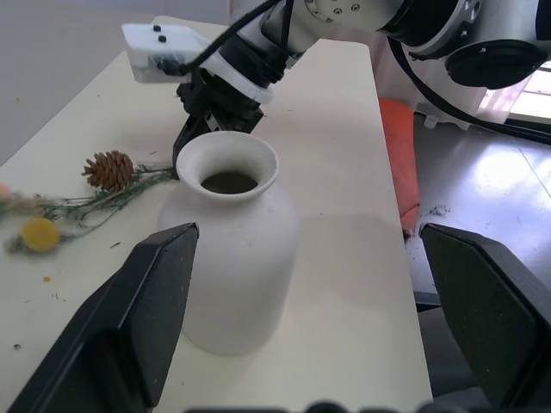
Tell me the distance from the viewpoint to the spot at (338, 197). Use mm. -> 347 mm.
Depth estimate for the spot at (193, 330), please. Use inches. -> 8 in.
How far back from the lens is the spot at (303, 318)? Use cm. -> 25 cm.
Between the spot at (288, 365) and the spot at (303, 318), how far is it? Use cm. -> 4 cm.
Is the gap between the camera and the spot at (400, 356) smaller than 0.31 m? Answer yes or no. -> Yes.
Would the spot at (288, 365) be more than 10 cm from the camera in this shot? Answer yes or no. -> Yes.
